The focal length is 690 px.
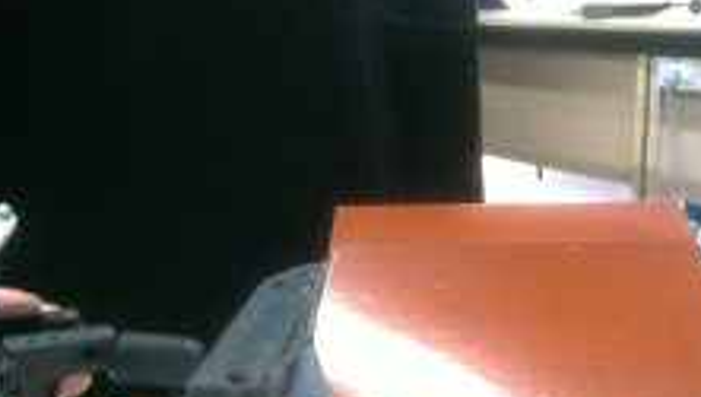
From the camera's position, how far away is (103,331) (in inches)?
13.96

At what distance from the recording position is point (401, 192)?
165.3 cm

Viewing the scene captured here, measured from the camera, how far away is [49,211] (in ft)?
4.172

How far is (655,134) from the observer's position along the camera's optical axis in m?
1.604

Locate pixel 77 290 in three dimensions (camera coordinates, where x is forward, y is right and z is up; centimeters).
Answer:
(133.0, -49.3, -17.2)

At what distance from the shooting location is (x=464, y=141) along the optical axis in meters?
1.536

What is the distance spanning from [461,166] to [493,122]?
47.5 centimetres

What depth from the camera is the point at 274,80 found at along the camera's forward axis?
4.865 ft

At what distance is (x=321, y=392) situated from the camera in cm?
7.9

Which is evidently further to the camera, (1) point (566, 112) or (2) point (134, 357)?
(1) point (566, 112)

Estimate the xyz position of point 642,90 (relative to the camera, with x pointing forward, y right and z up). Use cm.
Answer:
(158.5, 69.0, 25.7)

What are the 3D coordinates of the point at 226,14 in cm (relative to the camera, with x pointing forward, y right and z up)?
(139.8, -22.9, 34.7)

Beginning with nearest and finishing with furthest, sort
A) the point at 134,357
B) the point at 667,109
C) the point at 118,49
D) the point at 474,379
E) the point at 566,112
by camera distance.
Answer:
1. the point at 474,379
2. the point at 134,357
3. the point at 118,49
4. the point at 667,109
5. the point at 566,112

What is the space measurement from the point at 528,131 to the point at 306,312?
189.1 cm

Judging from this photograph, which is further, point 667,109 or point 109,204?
point 667,109

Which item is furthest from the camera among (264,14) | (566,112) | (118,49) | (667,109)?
(566,112)

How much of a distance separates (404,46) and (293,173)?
365 mm

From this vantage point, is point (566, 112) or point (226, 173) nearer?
point (226, 173)

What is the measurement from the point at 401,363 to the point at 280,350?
0.014 metres

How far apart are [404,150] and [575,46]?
1.727 feet

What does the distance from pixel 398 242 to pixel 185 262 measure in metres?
1.398

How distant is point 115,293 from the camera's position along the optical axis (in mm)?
1381

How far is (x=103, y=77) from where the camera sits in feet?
4.234
